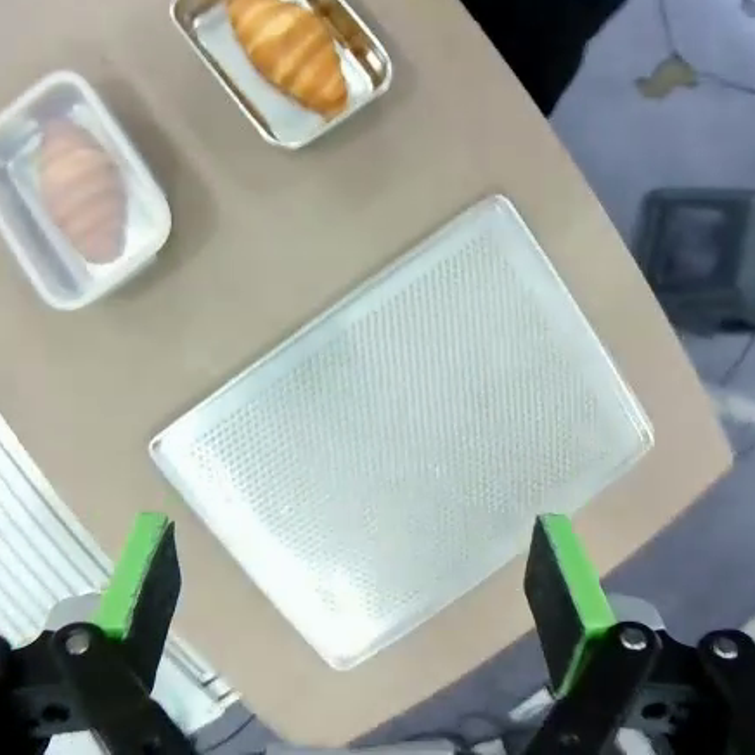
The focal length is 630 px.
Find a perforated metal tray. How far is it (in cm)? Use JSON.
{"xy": [378, 464], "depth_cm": 57.8}
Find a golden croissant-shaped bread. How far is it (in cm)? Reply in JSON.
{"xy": [286, 40], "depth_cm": 48.6}
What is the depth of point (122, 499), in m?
0.565
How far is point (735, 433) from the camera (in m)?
1.595
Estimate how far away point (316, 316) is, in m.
0.560
